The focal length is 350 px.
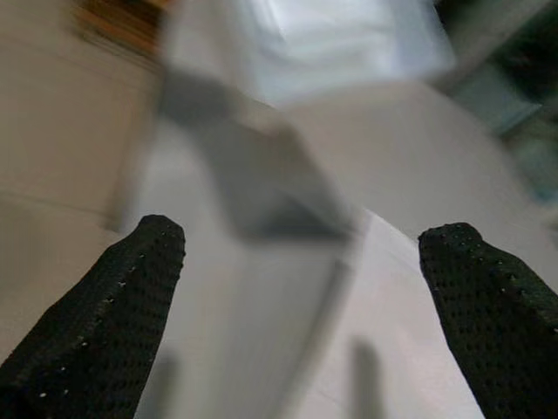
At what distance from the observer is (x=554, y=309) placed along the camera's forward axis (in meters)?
0.061

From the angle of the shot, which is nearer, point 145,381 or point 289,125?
point 145,381

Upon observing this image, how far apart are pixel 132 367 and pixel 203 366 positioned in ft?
0.276

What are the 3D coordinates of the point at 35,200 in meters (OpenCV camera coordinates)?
(-0.569, -0.009, 0.818)

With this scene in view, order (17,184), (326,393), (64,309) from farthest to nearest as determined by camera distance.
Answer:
(17,184) → (326,393) → (64,309)

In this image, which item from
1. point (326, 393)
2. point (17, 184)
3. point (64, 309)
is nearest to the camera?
point (64, 309)

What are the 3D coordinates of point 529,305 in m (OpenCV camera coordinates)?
(0.045, 0.018, 0.062)

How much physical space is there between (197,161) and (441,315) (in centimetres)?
16.3

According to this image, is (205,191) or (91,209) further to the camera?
(91,209)

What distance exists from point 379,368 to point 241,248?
0.322 ft

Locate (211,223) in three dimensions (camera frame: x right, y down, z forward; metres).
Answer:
(-0.037, 0.011, 0.191)

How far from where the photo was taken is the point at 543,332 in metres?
0.059

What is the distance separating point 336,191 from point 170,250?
19.9cm

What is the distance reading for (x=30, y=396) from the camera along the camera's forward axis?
1.89 inches

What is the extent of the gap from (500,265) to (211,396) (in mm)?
119

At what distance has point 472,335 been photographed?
7.5 cm

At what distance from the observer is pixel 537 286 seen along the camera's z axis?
6.6cm

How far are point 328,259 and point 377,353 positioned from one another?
58 mm

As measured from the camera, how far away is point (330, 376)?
17.3 cm

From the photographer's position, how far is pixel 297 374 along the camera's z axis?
0.166m

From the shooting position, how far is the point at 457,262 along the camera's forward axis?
0.082 m

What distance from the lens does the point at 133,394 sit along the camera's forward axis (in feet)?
0.229

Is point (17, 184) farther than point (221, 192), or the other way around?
point (17, 184)
